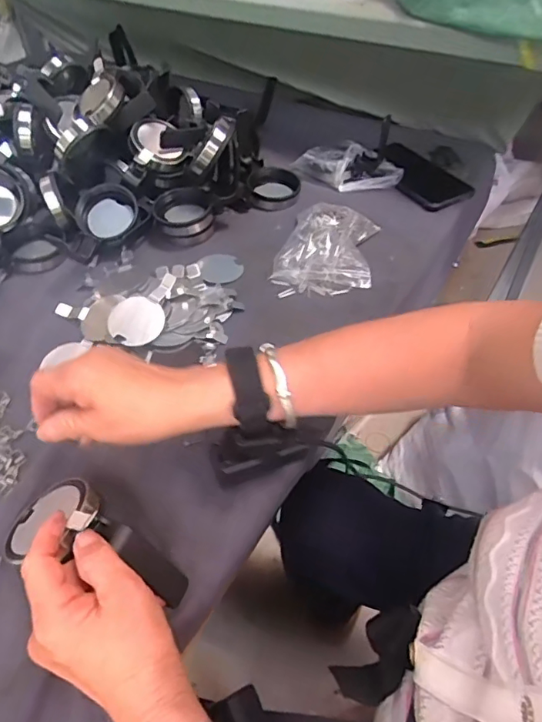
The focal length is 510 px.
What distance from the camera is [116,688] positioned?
0.271 metres

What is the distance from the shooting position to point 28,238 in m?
0.608

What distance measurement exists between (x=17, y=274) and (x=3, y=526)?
0.316 meters

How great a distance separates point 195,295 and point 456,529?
1.154 feet

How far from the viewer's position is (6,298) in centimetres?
56.4

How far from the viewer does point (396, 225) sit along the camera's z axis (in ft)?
2.094

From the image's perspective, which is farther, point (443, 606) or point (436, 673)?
point (443, 606)

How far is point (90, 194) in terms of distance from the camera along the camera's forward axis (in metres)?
0.566

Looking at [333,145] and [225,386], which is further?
[333,145]

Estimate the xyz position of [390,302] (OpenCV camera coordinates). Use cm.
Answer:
(13.3, -6.5, 56.7)

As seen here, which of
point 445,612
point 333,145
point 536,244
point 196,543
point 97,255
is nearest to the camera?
point 445,612

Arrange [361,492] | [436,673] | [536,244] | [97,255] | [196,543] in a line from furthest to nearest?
[536,244] → [97,255] → [361,492] → [196,543] → [436,673]

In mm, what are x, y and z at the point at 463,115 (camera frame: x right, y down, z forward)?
(292, -373, 782)

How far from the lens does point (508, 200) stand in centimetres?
145.3

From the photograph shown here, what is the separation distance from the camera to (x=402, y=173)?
0.682 metres

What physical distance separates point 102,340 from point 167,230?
0.175 m

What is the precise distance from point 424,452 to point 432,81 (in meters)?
0.555

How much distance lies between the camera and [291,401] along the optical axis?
0.353 m

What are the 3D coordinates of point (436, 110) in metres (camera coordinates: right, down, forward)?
(0.255, -0.388, 0.794)

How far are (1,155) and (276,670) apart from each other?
785 millimetres

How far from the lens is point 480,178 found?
0.700 m

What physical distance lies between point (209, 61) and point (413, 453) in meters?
0.749

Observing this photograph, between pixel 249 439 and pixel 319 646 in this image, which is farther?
pixel 319 646
